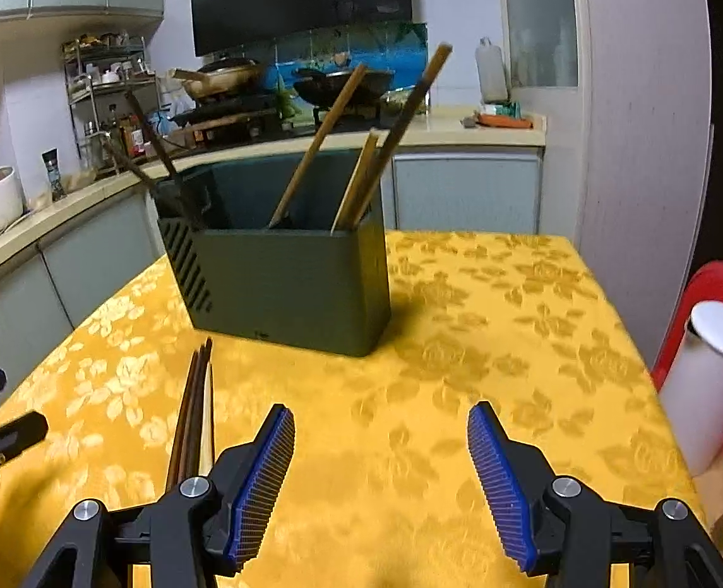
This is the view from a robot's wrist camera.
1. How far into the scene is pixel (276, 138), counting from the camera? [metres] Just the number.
1.07
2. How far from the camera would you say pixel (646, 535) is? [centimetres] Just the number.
5
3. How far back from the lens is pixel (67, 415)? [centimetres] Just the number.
29
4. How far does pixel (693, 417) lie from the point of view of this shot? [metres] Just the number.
0.34
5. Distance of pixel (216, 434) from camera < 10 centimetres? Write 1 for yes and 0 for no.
0
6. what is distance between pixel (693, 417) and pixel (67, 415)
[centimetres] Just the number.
72
